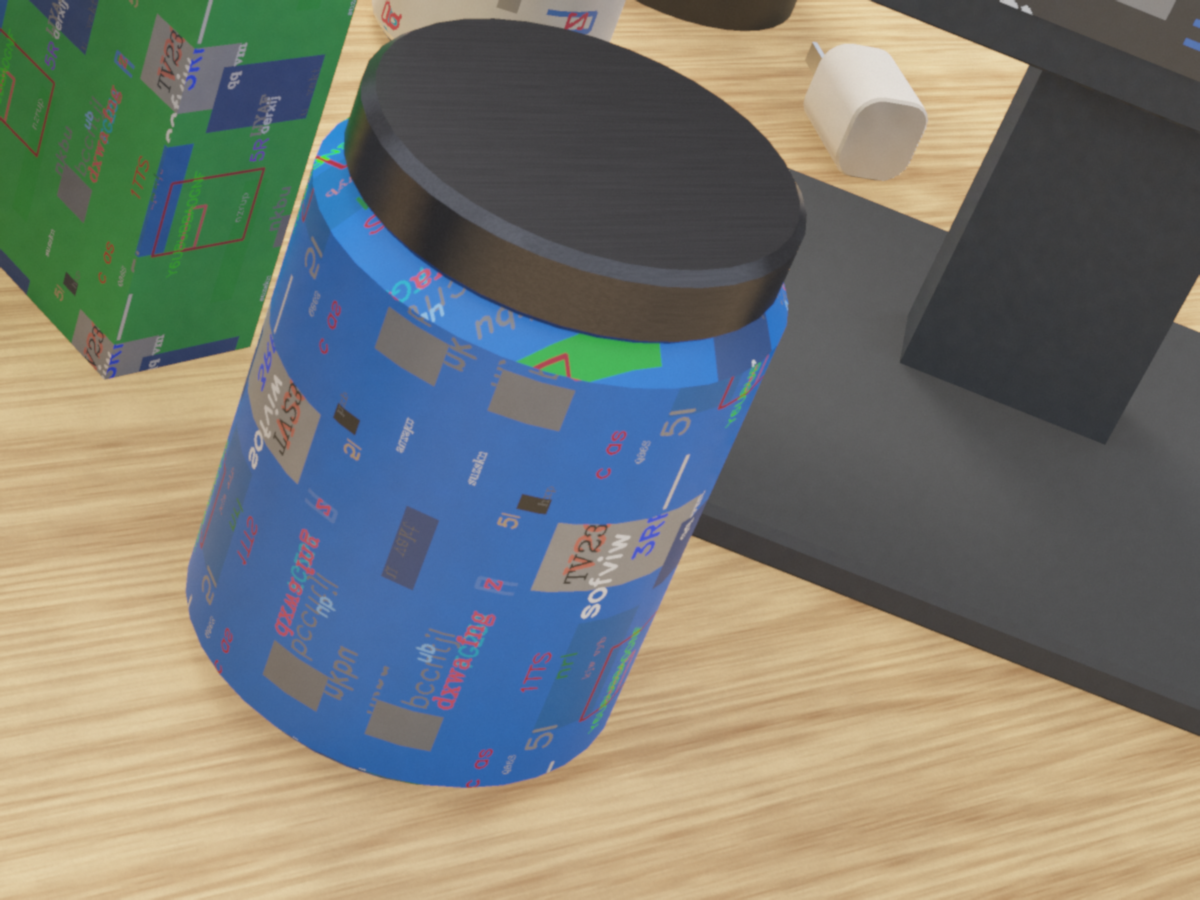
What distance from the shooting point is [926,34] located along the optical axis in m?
0.828

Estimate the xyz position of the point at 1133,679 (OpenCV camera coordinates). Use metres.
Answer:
(0.117, 0.050, 0.564)

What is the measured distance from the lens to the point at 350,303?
425 millimetres

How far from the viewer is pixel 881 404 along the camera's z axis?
618mm

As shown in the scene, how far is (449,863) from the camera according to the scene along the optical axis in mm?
464

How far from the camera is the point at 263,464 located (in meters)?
0.453

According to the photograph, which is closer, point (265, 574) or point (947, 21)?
point (265, 574)

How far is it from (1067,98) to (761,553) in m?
0.129

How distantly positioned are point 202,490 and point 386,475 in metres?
0.102

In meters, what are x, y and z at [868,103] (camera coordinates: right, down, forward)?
(0.075, -0.096, 0.715)

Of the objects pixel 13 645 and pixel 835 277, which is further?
pixel 835 277

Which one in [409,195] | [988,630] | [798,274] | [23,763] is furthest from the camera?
[798,274]

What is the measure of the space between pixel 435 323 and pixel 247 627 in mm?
81

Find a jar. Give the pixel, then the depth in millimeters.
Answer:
[489, 400], 419 millimeters

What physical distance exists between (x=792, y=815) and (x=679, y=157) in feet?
0.454

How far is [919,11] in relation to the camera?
0.577m

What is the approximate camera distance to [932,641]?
0.566m

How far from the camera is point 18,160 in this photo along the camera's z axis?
547 mm
